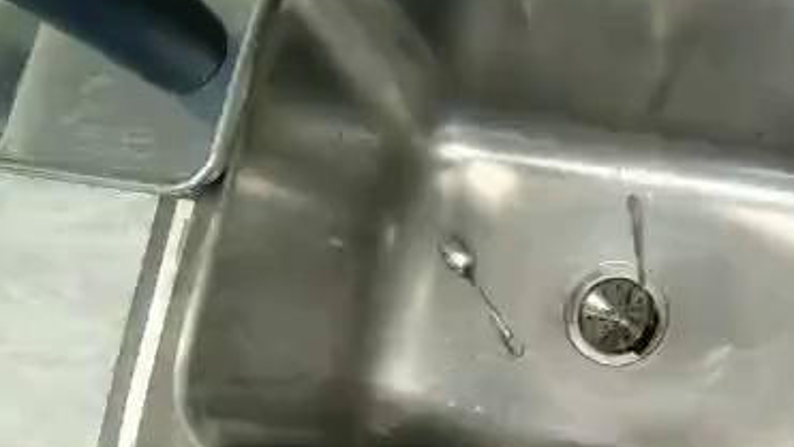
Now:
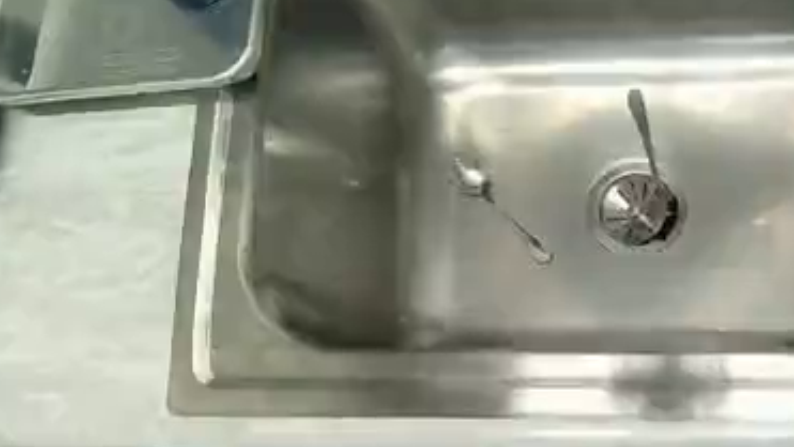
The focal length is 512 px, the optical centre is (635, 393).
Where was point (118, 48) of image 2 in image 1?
[91, 119]
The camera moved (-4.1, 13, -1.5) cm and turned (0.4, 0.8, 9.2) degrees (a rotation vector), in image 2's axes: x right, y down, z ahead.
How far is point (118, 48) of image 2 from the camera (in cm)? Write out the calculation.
In image 1: (91, 119)
Lens distortion: too large to triangulate
Depth ≈ 37.4 cm
